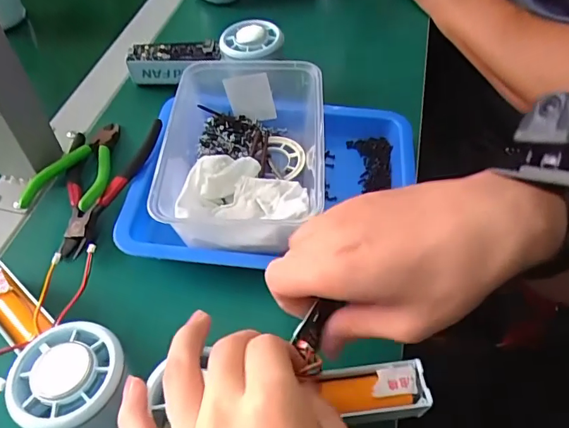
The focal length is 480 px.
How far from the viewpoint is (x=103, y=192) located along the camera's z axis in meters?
0.36

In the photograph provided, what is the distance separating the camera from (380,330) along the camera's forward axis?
0.25 m

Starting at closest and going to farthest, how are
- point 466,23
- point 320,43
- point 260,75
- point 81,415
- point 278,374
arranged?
point 278,374 → point 81,415 → point 260,75 → point 466,23 → point 320,43

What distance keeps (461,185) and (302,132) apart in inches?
8.25

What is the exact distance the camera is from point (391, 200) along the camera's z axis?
0.817ft

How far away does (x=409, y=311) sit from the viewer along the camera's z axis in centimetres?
23.5

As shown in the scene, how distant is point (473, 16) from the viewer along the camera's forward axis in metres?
0.51

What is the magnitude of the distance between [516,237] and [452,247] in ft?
0.09

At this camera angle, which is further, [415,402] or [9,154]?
[9,154]

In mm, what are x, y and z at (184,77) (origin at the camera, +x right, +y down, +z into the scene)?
(-81, -111, 388)

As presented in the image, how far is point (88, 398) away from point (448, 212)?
200mm

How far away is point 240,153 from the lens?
15.89 inches

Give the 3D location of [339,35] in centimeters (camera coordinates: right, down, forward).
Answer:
(8.1, -26.1, 69.5)

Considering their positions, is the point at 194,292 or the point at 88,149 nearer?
the point at 194,292

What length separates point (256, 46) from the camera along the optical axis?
0.42 metres

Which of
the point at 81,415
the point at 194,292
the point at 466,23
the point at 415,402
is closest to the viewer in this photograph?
the point at 81,415

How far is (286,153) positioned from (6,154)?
22.2 cm

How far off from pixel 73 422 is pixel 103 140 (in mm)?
265

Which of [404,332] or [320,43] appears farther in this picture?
[320,43]

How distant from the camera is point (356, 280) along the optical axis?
232 millimetres

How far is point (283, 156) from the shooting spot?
41.1 cm

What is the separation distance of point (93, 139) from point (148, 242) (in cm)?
15.0

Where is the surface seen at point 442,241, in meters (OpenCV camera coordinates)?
(0.075, 0.013, 0.225)
